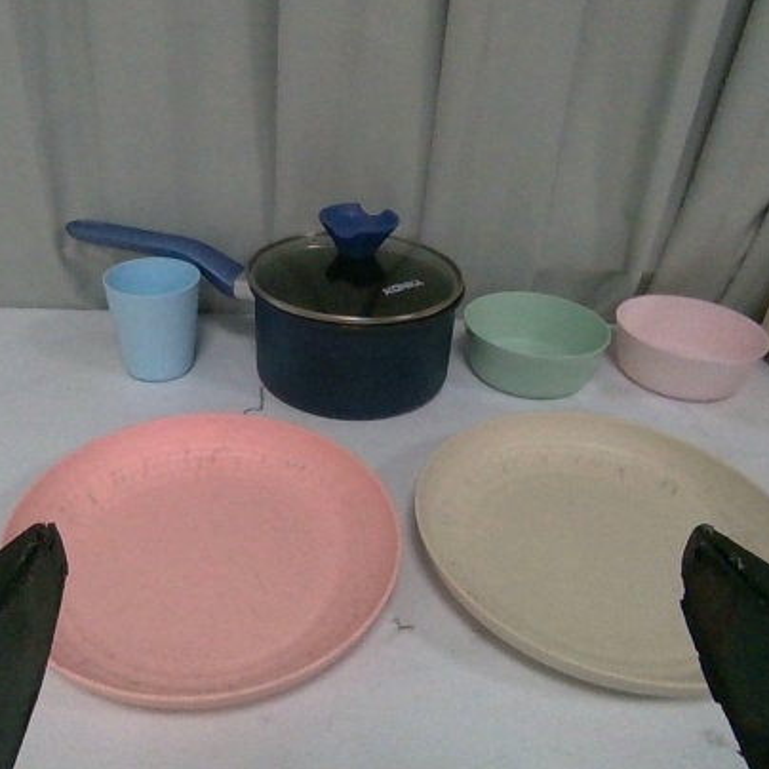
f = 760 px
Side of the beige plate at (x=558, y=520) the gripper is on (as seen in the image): left
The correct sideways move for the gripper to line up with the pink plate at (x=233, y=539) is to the left.
